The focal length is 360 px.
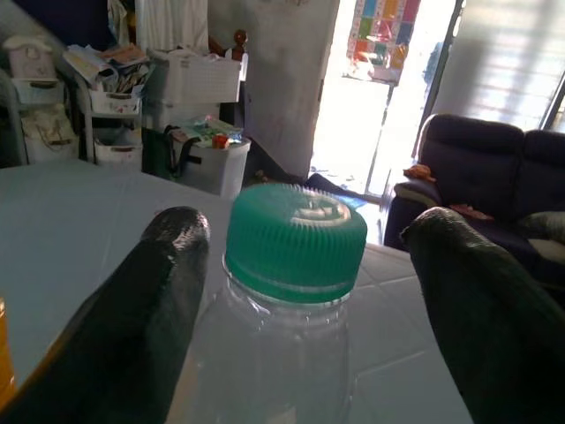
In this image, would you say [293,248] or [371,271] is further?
[371,271]

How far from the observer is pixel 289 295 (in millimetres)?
90

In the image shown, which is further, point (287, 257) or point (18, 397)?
point (287, 257)

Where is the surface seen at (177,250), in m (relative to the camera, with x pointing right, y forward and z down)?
(-0.022, 0.073, 0.009)

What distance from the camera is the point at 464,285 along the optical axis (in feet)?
0.24

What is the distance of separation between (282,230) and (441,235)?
0.129 ft

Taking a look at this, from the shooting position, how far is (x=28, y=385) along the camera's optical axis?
0.05 metres

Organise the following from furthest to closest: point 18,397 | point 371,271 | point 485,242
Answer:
point 371,271 → point 485,242 → point 18,397

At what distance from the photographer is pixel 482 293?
69 millimetres

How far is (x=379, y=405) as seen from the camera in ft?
0.97

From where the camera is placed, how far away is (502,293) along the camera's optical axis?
0.07 metres

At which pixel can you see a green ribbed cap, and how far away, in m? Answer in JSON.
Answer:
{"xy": [297, 244], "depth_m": 0.080}

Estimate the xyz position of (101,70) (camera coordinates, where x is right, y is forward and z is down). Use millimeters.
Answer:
(-685, 1358, -520)

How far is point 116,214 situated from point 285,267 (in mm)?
535

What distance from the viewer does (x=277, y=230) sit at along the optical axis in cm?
7.9

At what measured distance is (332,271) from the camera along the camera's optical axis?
8.8 cm

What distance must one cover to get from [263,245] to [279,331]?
0.03 metres
